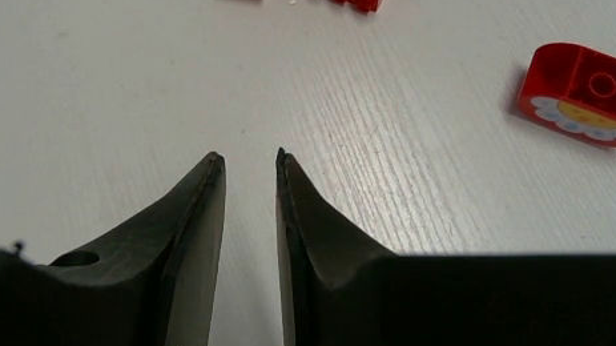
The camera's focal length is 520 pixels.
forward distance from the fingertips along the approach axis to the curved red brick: 8.8 centimetres
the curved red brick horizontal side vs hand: right
